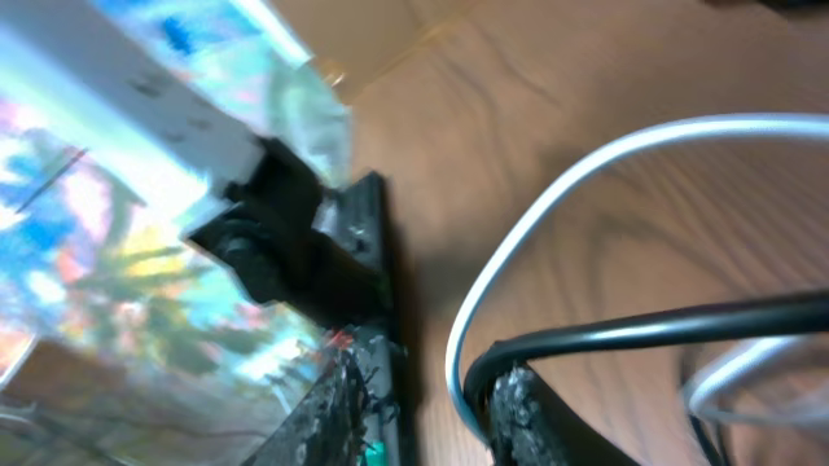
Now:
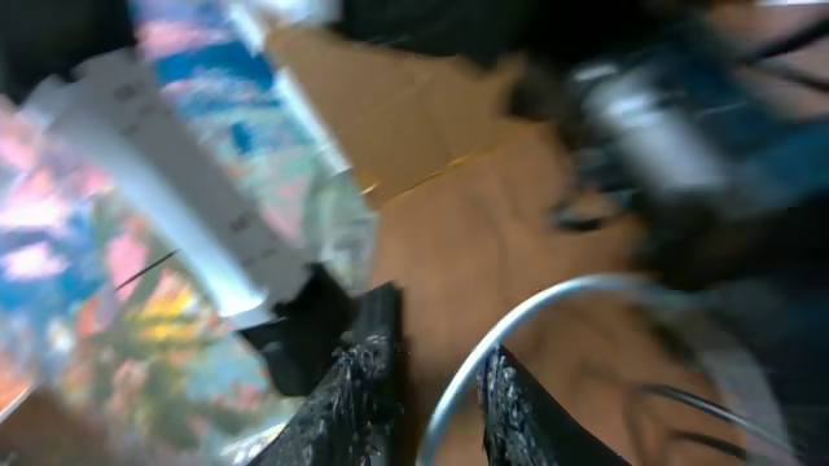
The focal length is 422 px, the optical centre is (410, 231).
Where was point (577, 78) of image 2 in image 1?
out of view
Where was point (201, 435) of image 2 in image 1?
[216, 358]
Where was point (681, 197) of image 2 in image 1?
moved
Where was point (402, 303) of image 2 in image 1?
[387, 192]
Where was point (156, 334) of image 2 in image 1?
[145, 270]
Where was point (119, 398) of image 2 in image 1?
[127, 335]
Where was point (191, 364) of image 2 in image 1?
[189, 293]
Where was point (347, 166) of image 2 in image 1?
[309, 55]
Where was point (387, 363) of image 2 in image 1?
[379, 255]
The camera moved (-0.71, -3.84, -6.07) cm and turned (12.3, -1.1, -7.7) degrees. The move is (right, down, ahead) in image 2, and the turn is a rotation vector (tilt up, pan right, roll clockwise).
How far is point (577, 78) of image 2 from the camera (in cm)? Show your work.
Same point in image 1: out of view, so can't triangulate
Estimated depth ≈ 14.5 cm
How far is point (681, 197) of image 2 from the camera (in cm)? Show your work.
Same point in image 1: it moved, so can't triangulate
Estimated depth ≈ 11.5 cm
